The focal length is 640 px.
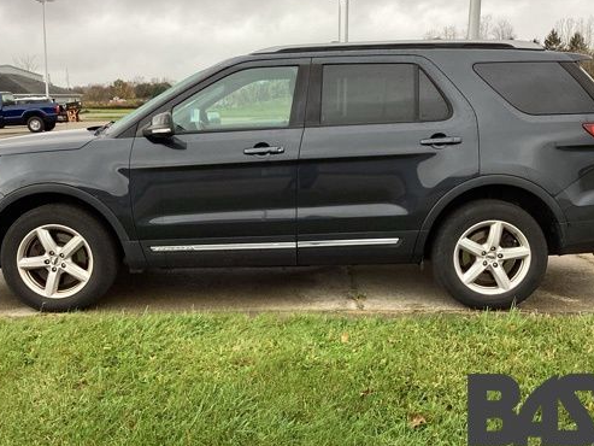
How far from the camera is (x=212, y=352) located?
353 cm

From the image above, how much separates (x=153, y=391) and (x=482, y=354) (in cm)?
174

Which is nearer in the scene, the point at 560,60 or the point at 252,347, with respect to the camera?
the point at 252,347

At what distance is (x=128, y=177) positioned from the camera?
426cm

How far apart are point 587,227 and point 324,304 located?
1.86 m

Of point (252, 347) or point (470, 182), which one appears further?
point (470, 182)

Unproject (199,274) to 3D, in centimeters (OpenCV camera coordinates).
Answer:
(-83, 44, 545)

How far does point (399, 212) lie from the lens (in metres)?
4.31

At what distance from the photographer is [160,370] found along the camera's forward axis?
330 centimetres

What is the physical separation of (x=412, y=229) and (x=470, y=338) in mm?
926

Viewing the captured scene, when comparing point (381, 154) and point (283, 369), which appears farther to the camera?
point (381, 154)

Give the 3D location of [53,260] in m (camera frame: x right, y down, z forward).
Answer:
(-1.66, 0.26, 4.35)

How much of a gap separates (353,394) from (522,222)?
1950 millimetres

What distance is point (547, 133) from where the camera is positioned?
426cm

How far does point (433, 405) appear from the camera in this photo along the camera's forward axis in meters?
2.93

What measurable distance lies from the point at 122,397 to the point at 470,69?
121 inches

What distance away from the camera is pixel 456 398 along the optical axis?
3014 mm

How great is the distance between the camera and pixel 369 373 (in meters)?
3.24

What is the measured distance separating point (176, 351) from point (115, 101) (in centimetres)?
6694

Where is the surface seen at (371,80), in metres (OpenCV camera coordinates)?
(0.51, -0.98, 4.39)

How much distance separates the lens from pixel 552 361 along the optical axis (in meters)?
3.34
